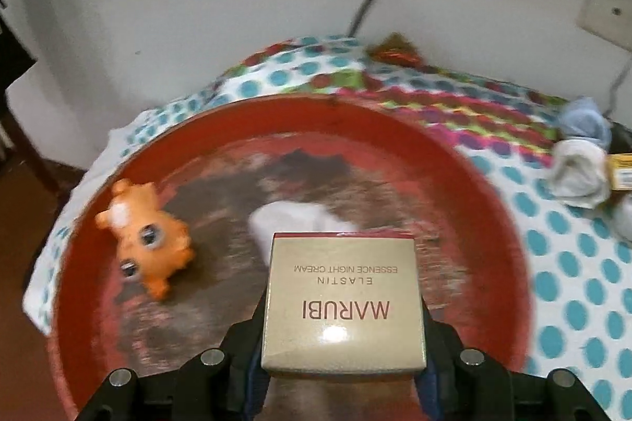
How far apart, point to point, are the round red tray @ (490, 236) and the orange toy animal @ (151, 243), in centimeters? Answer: 21.8 cm
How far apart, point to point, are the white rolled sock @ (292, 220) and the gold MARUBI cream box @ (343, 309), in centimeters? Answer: 11.7 cm
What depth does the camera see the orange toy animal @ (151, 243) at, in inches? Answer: 6.8 in
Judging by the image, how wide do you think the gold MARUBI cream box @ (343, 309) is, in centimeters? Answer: 4.3 cm
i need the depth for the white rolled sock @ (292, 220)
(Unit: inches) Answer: 7.6 in
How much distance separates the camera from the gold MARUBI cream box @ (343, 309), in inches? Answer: 3.2 in
